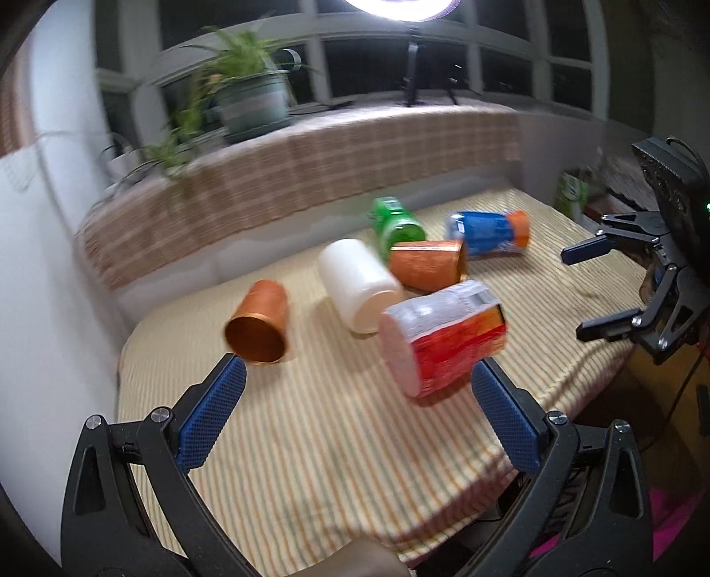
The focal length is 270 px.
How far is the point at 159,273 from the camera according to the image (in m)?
0.378

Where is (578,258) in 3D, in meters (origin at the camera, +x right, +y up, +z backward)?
(0.201, 0.020, -0.187)

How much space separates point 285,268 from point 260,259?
0.062 metres

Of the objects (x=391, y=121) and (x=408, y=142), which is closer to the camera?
(x=391, y=121)

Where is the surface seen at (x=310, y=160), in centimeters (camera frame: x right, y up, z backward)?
(-7.0, 18.4, -38.6)

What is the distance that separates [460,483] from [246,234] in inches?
17.08

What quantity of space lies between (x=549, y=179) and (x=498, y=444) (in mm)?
803

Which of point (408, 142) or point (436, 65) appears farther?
point (436, 65)

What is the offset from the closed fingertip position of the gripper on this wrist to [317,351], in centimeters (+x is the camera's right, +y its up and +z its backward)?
(-4.2, -4.2, -15.8)

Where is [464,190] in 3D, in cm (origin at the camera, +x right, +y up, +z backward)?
(23.3, 19.5, -53.2)

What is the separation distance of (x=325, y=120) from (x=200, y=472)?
52.3 centimetres

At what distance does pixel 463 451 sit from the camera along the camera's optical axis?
183 millimetres

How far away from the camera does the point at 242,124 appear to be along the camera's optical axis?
0.391m

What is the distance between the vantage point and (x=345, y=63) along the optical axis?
0.882 metres

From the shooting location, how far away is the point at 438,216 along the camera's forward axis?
47.4 cm

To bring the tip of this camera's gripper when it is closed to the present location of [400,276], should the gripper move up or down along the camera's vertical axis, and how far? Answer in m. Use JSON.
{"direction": "up", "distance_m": 0.041}

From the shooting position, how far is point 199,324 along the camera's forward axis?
345 mm

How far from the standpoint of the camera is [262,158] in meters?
0.355

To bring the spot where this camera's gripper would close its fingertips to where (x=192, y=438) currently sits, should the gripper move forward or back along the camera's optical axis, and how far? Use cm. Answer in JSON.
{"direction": "back", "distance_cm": 6.9}

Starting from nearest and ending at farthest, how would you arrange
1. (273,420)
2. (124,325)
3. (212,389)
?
(212,389) < (273,420) < (124,325)

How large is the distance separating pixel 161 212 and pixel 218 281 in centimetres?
16.0

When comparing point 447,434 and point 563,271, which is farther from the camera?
point 563,271

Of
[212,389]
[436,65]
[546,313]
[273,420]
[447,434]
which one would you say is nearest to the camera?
[212,389]

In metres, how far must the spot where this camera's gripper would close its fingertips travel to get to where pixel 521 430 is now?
0.085

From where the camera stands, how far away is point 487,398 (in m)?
0.090

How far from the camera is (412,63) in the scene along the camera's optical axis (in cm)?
41.0

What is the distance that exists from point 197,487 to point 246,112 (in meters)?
0.531
